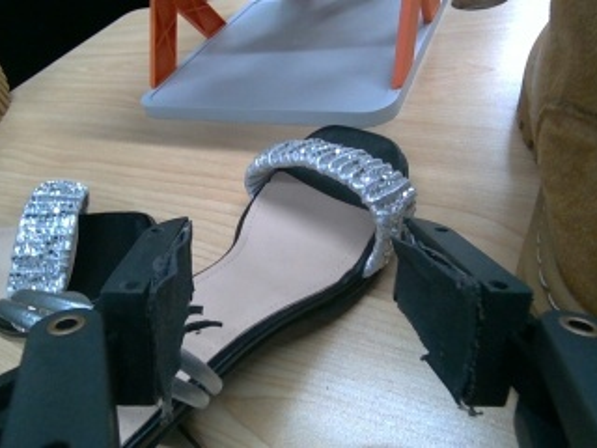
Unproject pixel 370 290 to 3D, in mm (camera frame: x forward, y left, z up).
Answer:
(199, -34, -32)

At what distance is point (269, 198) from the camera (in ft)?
0.767

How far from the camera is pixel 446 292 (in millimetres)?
82

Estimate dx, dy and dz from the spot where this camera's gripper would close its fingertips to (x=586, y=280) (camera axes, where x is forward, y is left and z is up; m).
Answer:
(0.007, -0.081, -0.009)

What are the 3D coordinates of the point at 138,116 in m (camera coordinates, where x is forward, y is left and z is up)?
(0.378, 0.154, 0.104)

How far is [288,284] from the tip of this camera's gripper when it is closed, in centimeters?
7.0

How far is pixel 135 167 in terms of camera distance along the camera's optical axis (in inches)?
12.46

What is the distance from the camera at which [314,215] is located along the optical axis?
0.218 metres

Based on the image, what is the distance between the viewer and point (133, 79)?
0.443 metres

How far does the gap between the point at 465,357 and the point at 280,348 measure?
0.391 ft

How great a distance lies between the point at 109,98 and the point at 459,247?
1.430 feet

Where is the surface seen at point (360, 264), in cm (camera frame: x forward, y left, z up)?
(18.9, -2.8, -1.8)

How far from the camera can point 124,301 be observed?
0.068 m

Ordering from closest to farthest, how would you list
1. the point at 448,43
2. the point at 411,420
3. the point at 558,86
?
the point at 558,86, the point at 411,420, the point at 448,43

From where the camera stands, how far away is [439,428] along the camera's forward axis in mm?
153

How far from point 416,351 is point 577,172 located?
0.301 feet

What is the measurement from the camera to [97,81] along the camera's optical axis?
1.525 feet

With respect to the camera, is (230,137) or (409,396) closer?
(409,396)

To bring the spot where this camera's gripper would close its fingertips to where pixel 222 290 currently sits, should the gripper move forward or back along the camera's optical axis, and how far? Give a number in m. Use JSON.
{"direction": "forward", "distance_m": 0.060}

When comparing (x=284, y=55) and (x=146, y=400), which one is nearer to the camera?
(x=146, y=400)

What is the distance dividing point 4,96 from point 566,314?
610 mm

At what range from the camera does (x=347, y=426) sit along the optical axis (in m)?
0.158

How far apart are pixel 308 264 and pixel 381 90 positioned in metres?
0.168

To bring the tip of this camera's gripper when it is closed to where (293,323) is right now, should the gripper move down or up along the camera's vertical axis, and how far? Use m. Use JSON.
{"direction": "down", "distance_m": 0.035}

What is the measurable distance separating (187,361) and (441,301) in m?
0.060

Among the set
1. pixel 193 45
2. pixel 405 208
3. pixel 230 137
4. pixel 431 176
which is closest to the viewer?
pixel 405 208

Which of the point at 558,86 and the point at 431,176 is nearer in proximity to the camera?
the point at 558,86
